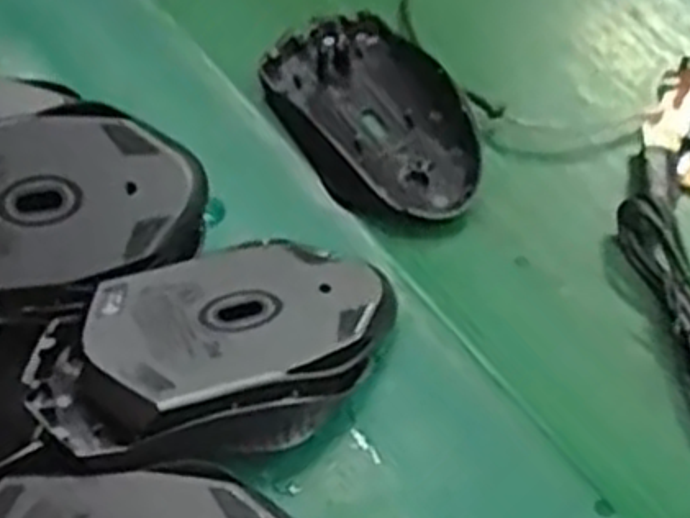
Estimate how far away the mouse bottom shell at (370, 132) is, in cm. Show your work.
Edge pixels: (311, 22), (451, 222)
Real span ≈ 10.0 cm
Span in pixels = √((451 − 311)² + (222 − 22)²) = 244 px
Focal length ≈ 1090 px
Distance from the camera = focal length × real span ÷ span in pixels = 1090 × 10.0 ÷ 244 = 44.7 cm
